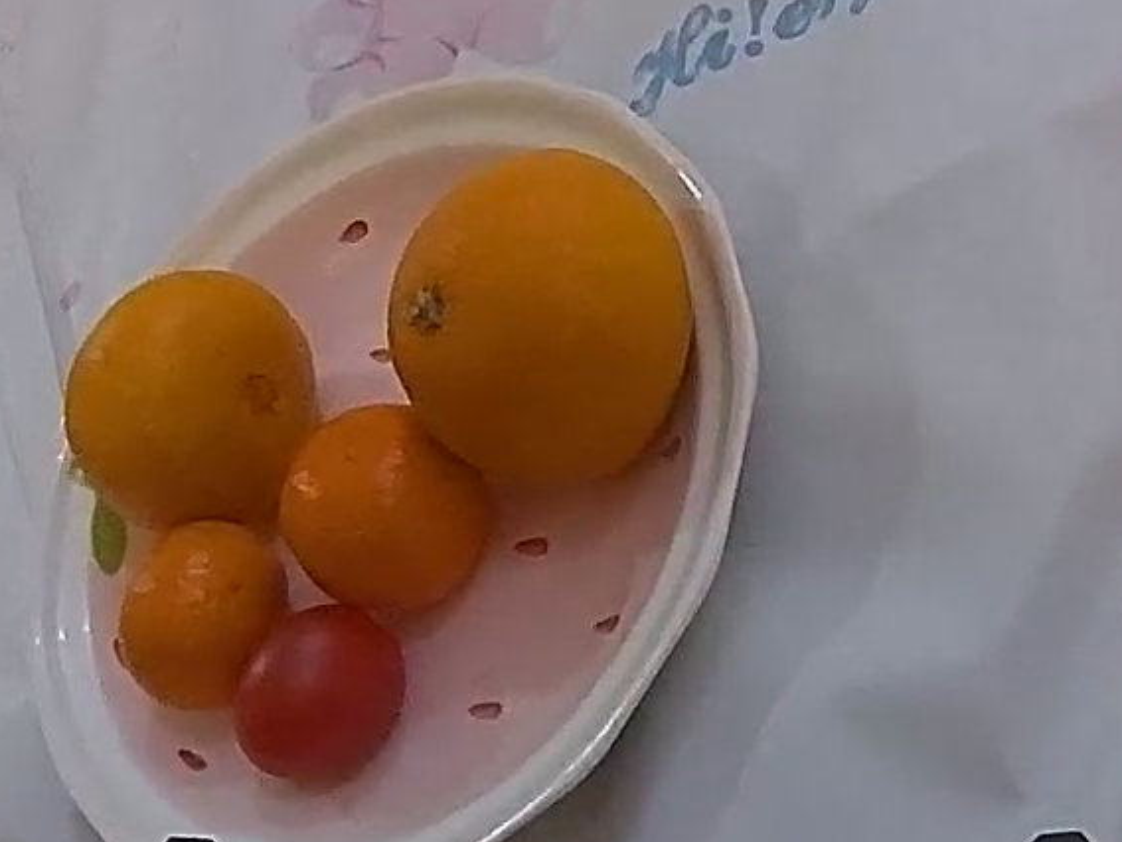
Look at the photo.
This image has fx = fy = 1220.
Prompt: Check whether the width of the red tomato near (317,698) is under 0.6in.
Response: no

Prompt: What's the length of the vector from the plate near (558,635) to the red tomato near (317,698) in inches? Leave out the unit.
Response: 2

